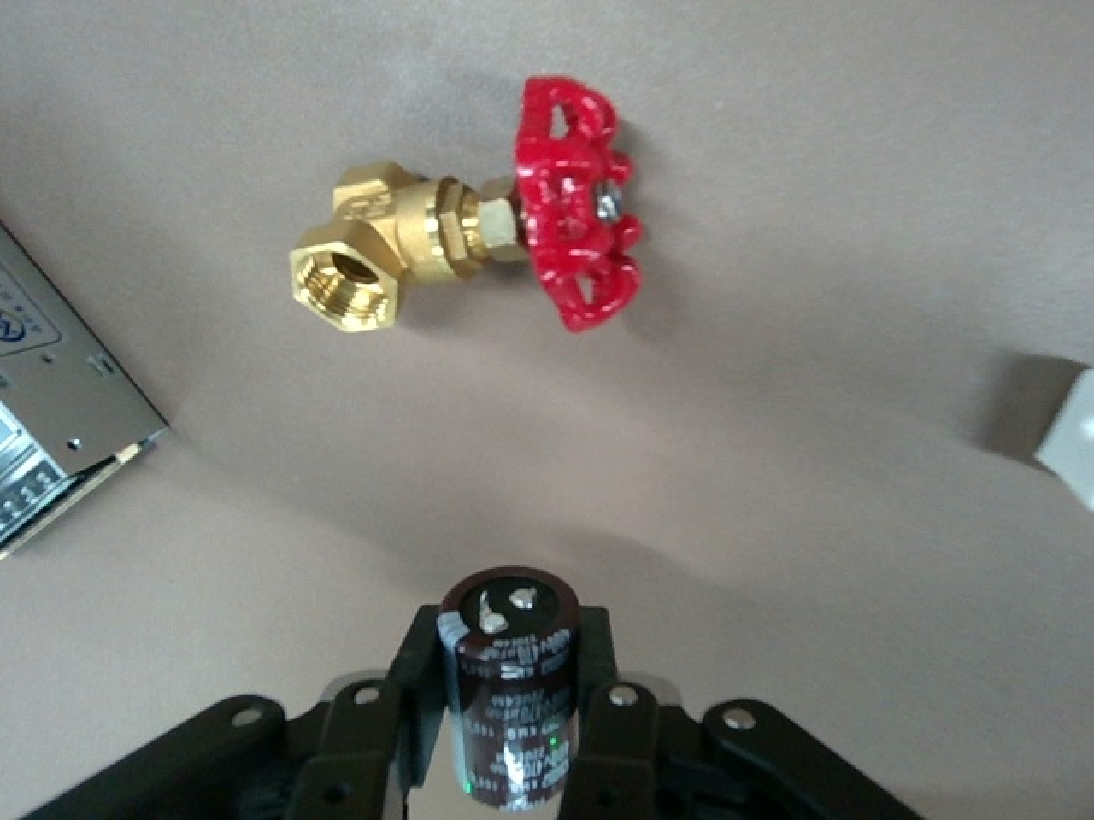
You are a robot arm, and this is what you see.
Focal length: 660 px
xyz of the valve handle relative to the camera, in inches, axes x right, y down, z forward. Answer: (0.2, -1.4, 4.9)
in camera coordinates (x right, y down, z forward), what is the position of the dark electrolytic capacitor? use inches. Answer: (-0.4, 1.7, 5.4)
